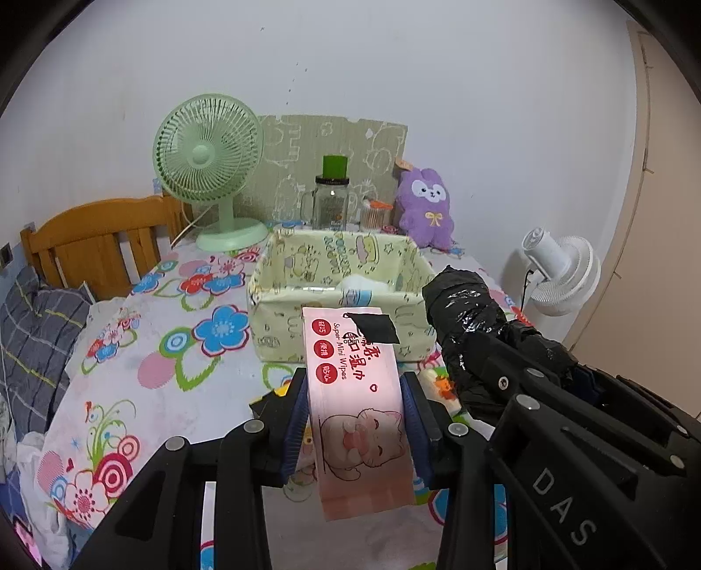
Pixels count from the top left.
direct distance the fabric storage box at pixel (272, 307)–the green lid at pixel (335, 167): 386 millimetres
farther one between the green lid at pixel (335, 167) and the green desk fan at pixel (208, 162): the green lid
pixel (365, 100) or the fabric storage box at pixel (272, 307) in front: the fabric storage box at pixel (272, 307)
depth to pixel (210, 222): 637 millimetres
distance camera to pixel (548, 137): 570 millimetres
pixel (389, 180) range from camera: 647 millimetres
pixel (354, 379) camera depth: 105 millimetres
which farther pixel (302, 512) vs pixel (179, 206): pixel (179, 206)
